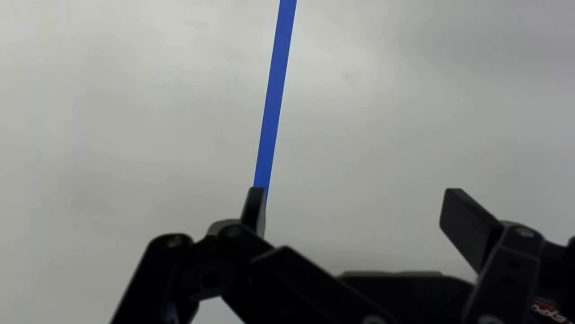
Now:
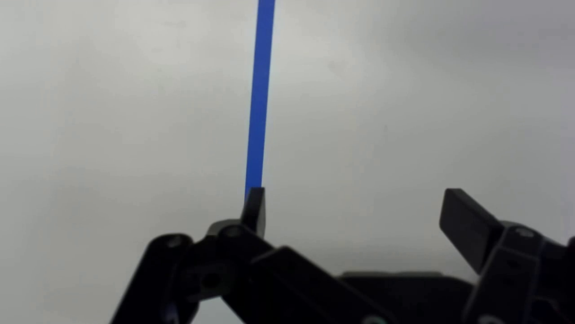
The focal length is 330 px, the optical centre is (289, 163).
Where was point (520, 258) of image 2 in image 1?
on the gripper
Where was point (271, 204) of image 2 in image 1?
[276, 204]
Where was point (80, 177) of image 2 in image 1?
[91, 163]
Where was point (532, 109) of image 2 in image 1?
[538, 131]
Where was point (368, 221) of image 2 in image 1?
[370, 228]
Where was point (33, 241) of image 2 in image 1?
[40, 222]
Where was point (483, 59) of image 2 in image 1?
[494, 79]
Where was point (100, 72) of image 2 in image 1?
[119, 62]
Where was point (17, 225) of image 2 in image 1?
[25, 206]
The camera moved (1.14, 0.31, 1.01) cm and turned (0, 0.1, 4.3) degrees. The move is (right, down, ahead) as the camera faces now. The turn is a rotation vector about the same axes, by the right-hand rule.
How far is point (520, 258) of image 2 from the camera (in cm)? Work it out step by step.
Match in image 1: it moves with the camera, so can't triangulate
Depth: about 9.3 cm
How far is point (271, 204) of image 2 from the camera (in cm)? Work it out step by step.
Match in image 1: (276, 204)
Lens distortion: small
Corrected for the turn = (276, 204) rotated by (0, -0.1, -4.3) degrees = (279, 205)
Parallax in x = 279 - 271 = 8 px, too small to triangulate
Depth: about 46.8 cm
